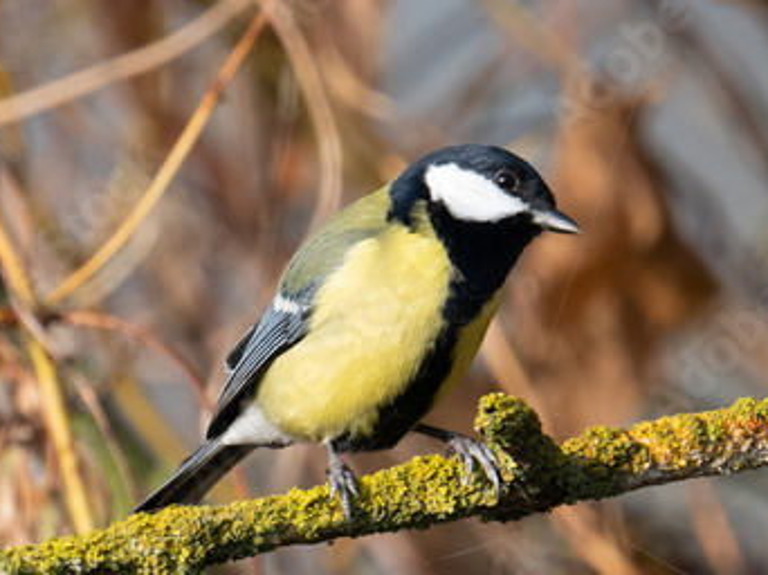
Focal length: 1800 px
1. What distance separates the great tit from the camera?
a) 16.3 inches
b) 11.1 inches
a) 16.3 inches
